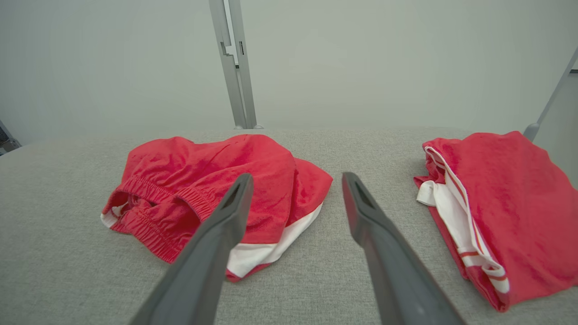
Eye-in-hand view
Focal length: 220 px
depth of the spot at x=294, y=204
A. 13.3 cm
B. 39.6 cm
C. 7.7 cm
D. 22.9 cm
D
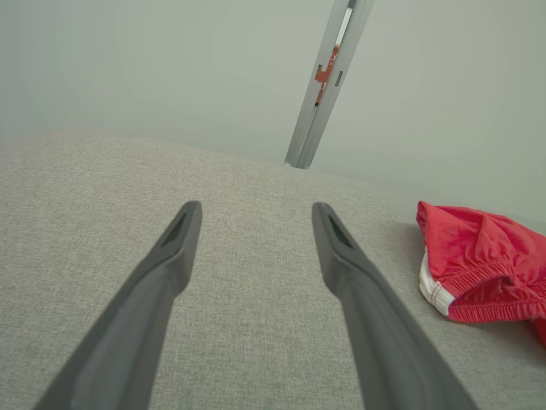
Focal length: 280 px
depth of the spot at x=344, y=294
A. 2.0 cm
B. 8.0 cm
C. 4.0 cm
B
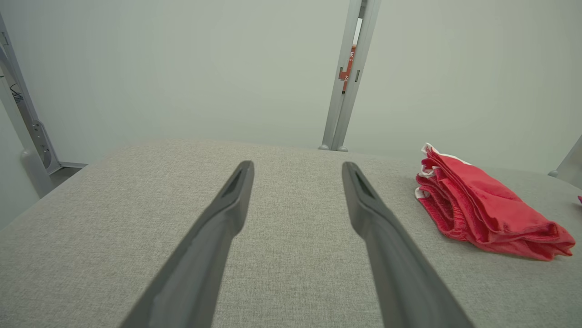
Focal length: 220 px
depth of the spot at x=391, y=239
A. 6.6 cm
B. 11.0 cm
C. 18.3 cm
A
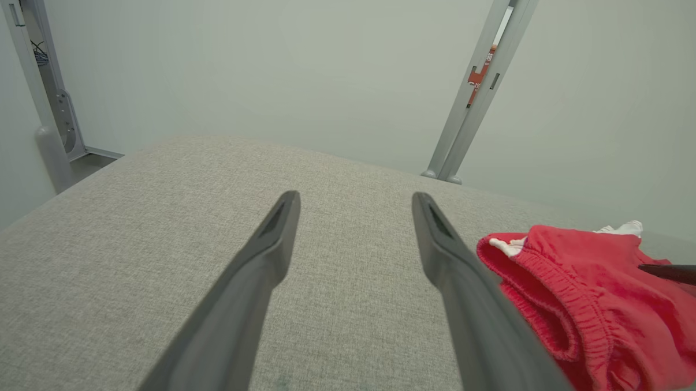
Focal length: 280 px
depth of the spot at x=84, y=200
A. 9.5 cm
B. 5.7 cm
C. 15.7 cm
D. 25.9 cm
D
